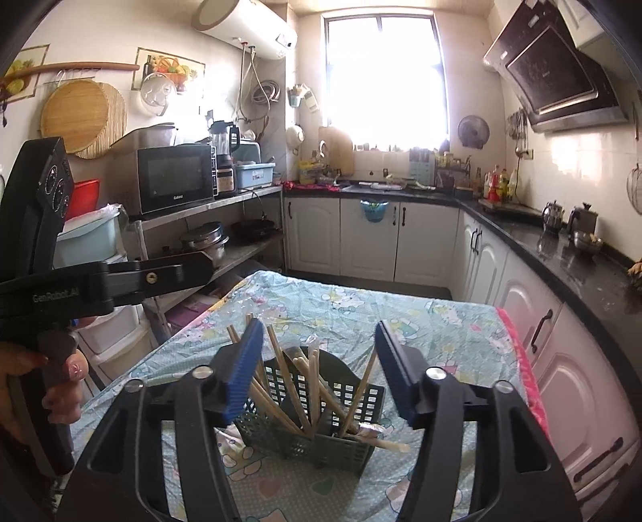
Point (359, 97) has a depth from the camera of 6 feet.
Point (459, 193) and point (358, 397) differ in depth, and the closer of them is point (358, 397).
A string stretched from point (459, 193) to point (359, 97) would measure 4 feet.
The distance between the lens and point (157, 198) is 3 feet.
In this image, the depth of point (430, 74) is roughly 5 feet.
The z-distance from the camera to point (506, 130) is 5 feet.
